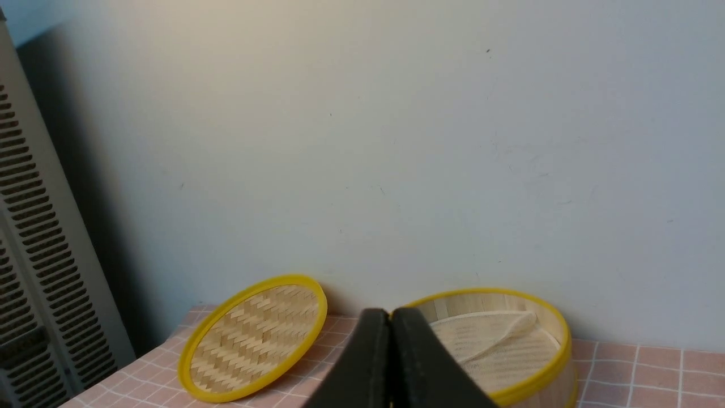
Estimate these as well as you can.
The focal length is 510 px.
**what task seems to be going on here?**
handling a steamer and its lid

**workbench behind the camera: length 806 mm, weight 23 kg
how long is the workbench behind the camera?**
the workbench is 806 mm long.

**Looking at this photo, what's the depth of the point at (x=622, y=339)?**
roughly 66.8 centimeters

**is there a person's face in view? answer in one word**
no

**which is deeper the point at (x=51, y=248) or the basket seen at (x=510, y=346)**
the point at (x=51, y=248)

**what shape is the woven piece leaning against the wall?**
round and flat

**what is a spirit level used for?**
it's used to check whether a surface is perfectly horizontal or vertical.

